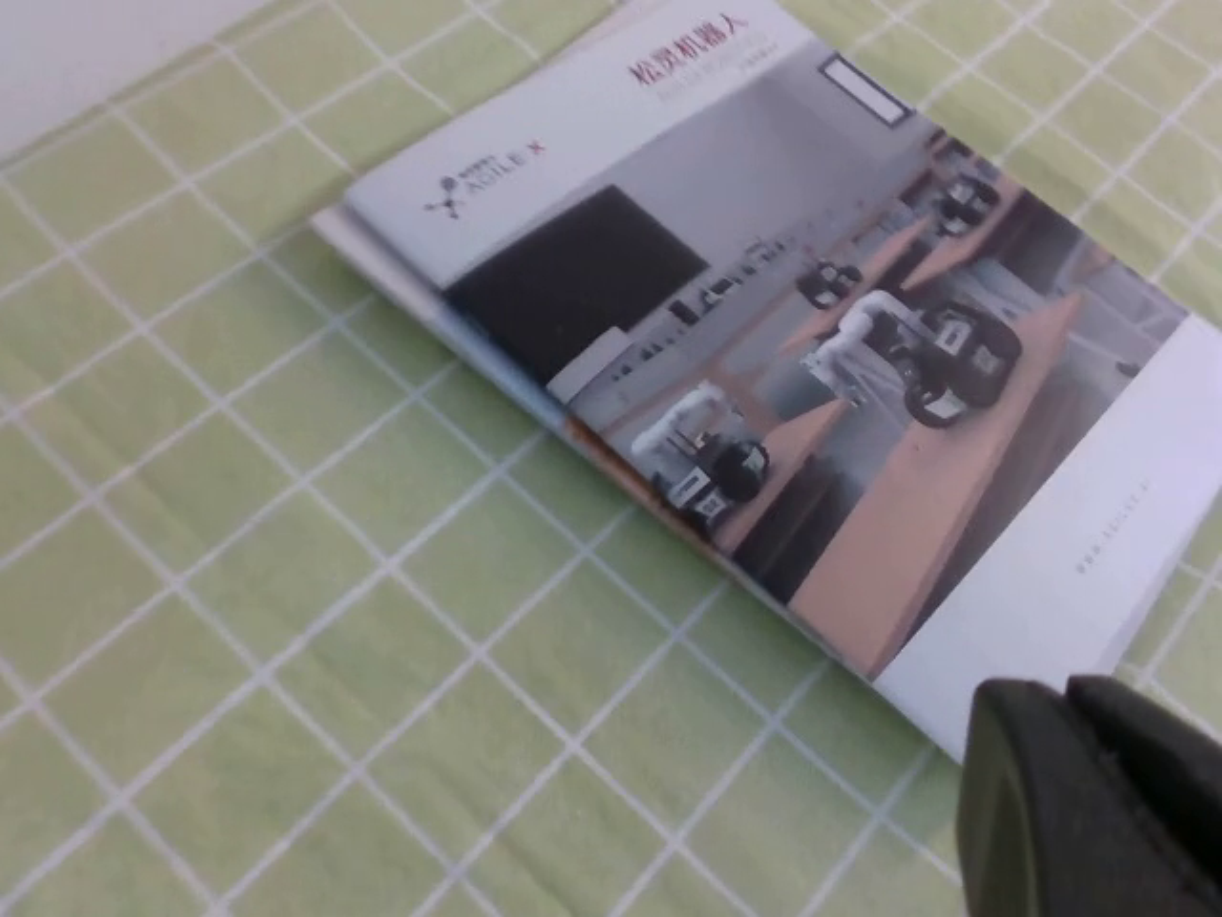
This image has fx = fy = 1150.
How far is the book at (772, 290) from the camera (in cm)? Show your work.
Physical size: about 31.8 cm
Endpoints: (517, 84), (1154, 599)
Apparent size = sqrt((1154 - 517)^2 + (599 - 84)^2) = 819 px
Depth = focal length * physical size / apparent size = 1150 * 31.8 / 819 = 44.7 cm
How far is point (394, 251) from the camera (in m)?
0.429
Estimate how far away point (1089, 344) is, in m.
0.456
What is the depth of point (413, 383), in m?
0.419
